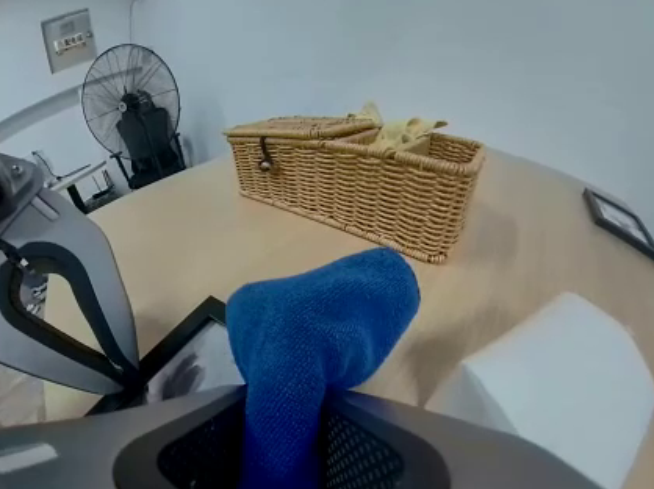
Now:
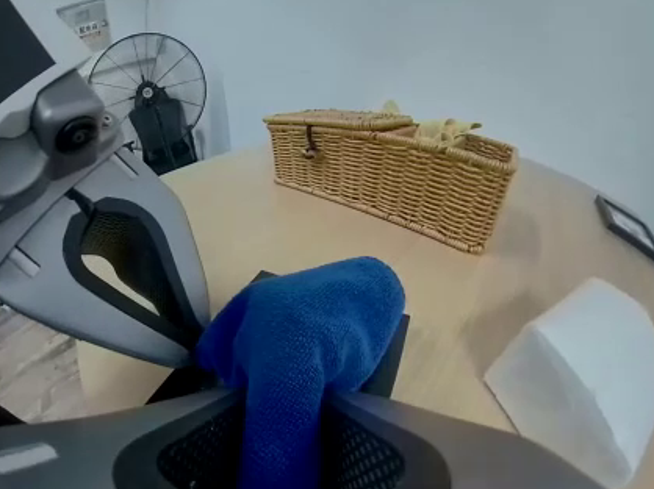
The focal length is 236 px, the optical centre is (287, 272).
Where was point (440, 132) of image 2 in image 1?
[401, 133]
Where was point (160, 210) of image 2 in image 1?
[82, 247]
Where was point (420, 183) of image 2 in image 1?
[373, 191]
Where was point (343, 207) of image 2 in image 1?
[302, 218]
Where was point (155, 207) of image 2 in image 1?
[77, 245]
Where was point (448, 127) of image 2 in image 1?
[411, 127]
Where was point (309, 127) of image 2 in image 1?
[262, 139]
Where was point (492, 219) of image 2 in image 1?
[452, 226]
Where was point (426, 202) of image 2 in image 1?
[381, 211]
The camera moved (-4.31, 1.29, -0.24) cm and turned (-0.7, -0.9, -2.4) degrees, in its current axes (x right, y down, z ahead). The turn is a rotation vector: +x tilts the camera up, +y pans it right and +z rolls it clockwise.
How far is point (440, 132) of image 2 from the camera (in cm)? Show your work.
Same point in image 1: (401, 133)
Lens distortion: too large to triangulate
Estimated depth: about 23.3 cm
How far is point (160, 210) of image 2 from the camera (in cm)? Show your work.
Same point in image 1: (82, 247)
Lens distortion: too large to triangulate
Estimated depth: about 11.4 cm
